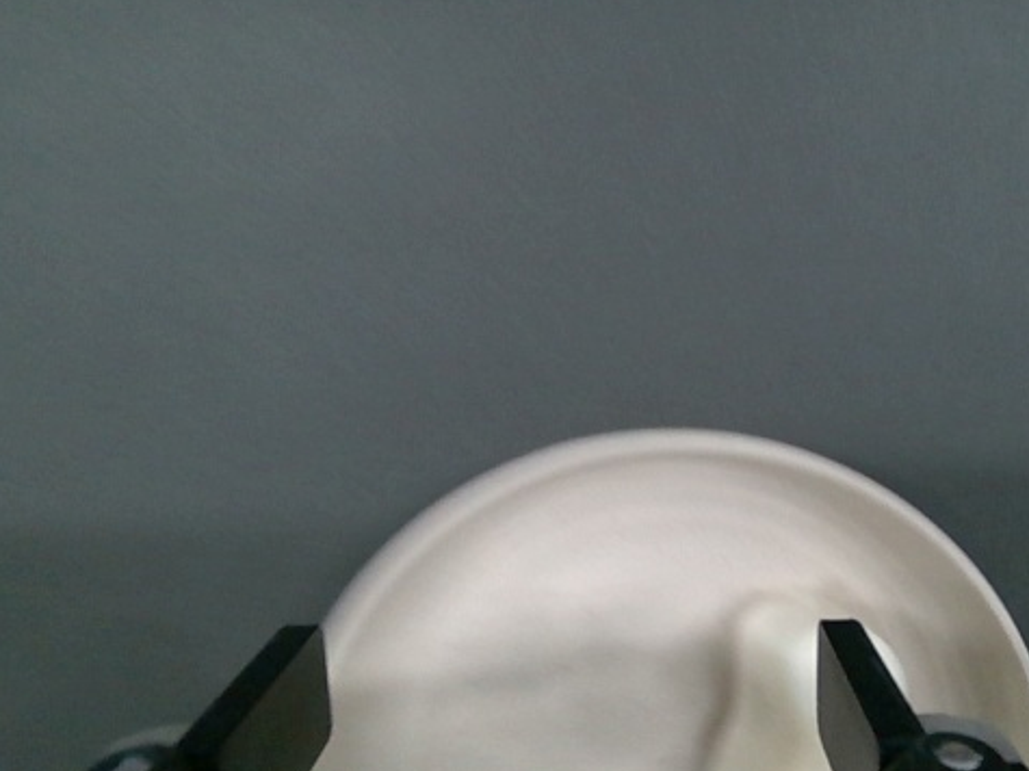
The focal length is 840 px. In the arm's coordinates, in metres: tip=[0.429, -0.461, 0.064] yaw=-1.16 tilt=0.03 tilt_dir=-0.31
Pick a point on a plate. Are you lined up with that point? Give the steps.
Plate: pixel (579, 570)
Where the gripper would land: (585, 575)
Offset right in the picture ≈ -0.002 m
Offset up in the picture ≈ 0.001 m
Picture right, in the arm's axes = (cos(yaw), sin(yaw)) = (cos(-1.16), sin(-1.16)) = (0.399, -0.917)
Picture up, in the arm's axes = (-sin(yaw), cos(yaw)) = (0.917, 0.399)
Move = offset right × picture right + offset up × picture up = -0.002 × (0.399, -0.917) + 0.001 × (0.917, 0.399) = (0.000, 0.002) m
New position = tip + move = (0.429, -0.461) + (0.000, 0.002) = (0.429, -0.459) m
Distance to move = √(0.000² + 0.002²) = 0.002 m
Lined up (within 0.02 m)? 0.002 < 0.02, so yes
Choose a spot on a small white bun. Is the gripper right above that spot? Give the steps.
Small white bun: pixel (757, 752)
Where the gripper would land: (585, 575)
Offset right in the picture ≈ 0.046 m
Offset up in the picture ≈ -0.052 m
Picture right, in the arm's axes = (cos(yaw), sin(yaw)) = (cos(-1.16), sin(-1.16)) = (0.399, -0.917)
Picture up, in the arm's axes = (-sin(yaw), cos(yaw)) = (0.917, 0.399)
Move = offset right × picture right + offset up × picture up = 0.046 × (0.399, -0.917) + (-0.052) × (0.917, 0.399) = (-0.029, -0.063) m
New position = tip + move = (0.429, -0.461) + (-0.029, -0.063) = (0.400, -0.524) m
Distance to move = √((-0.029)² + (-0.063)²) = 0.069 m
Lined up (within 0.02 m)? 0.069 ≥ 0.02, so no
